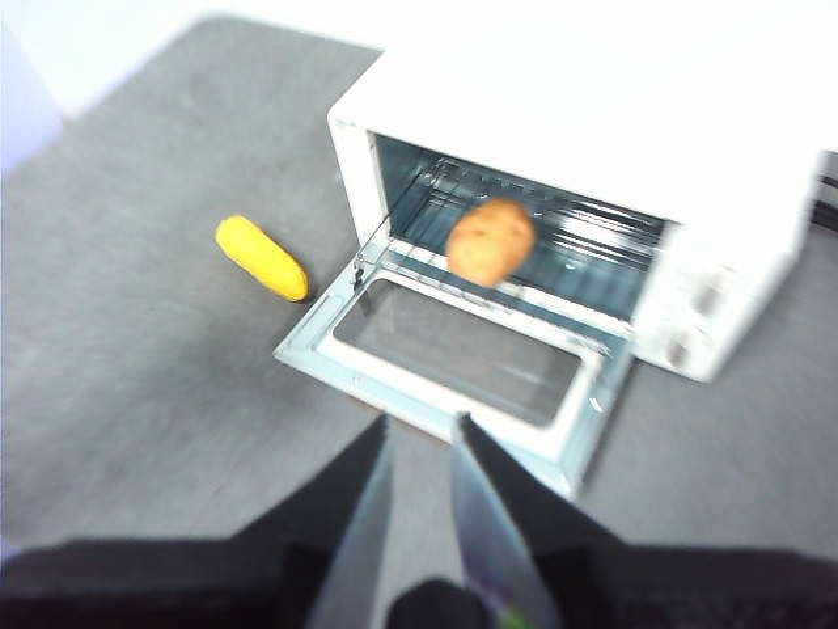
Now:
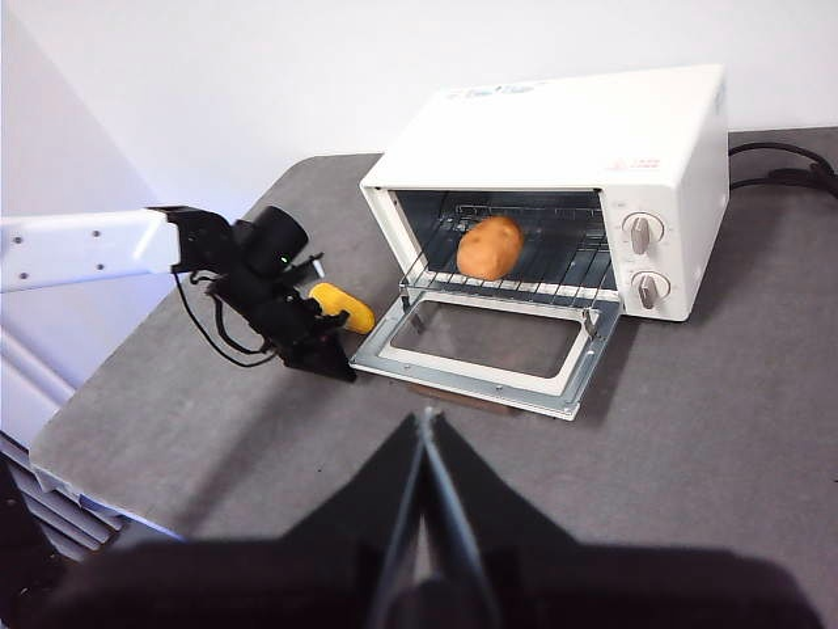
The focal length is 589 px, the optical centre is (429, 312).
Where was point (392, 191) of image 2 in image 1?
[371, 134]
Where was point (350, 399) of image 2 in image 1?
[266, 394]
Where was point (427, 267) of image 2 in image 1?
[388, 233]
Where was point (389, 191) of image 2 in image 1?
[368, 133]
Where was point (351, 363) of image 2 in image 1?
[278, 354]
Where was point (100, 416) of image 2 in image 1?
out of view
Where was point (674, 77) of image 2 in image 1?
[777, 78]
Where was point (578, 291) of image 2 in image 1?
[583, 313]
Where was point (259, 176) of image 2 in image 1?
[153, 21]
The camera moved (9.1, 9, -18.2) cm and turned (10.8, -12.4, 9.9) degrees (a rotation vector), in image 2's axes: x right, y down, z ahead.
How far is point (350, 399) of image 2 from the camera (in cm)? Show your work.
Match in image 1: (266, 394)
Lens distortion: small
With the camera's turn undone = (266, 394) rotated by (-10.8, 12.4, -9.9) degrees = (419, 523)
Shift in y = 523 − 399 = 124 px
Pixels from centre = 523 − 312 = 211 px
Depth = (focal length × move down − pixels from centre × move ahead) / shift = (589 × 9 − 211 × (-18.2)) / 124 = (5301 − (-3840.2)) / 124 = 9141.2 / 124 = 73.7 cm
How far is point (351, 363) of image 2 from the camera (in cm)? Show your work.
Match in image 1: (278, 354)
Lens distortion: small
With the camera's turn undone = (278, 354) rotated by (-10.8, 12.4, -9.9) degrees = (425, 480)
Shift in y = 480 − 363 = 117 px
Pixels from centre = 480 − 312 = 168 px
Depth = (focal length × move down − pixels from centre × move ahead) / shift = (589 × 9 − 168 × (-18.2)) / 117 = (5301 − (-3057.6)) / 117 = 8358.6 / 117 = 71.4 cm
